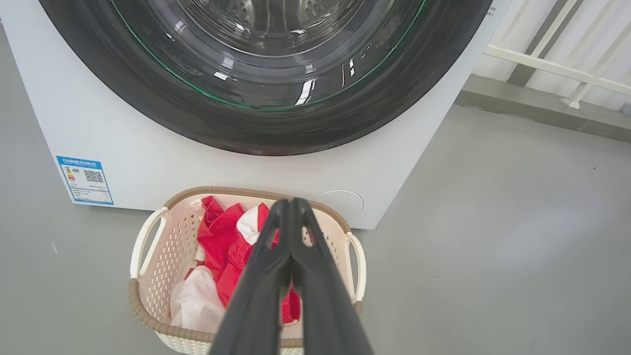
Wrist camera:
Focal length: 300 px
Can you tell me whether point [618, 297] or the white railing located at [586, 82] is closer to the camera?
Closer: point [618, 297]
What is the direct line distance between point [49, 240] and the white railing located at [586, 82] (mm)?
Somewhere around 2020mm.
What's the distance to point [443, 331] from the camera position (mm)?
586mm.
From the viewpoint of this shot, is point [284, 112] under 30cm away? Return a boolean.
False
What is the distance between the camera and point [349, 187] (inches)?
Point [349, 187] sits about 22.0in away.
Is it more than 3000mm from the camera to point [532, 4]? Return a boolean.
False
